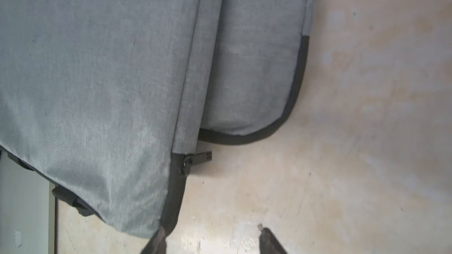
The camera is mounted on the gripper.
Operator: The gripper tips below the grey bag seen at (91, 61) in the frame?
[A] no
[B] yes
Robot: B
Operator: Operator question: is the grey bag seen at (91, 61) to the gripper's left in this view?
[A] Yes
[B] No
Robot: A
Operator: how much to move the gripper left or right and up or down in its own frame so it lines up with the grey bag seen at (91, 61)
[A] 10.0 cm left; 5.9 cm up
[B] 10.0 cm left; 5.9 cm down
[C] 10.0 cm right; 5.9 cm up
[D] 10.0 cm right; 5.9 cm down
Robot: A
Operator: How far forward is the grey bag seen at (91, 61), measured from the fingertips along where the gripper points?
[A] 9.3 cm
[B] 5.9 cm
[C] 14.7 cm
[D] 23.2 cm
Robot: A
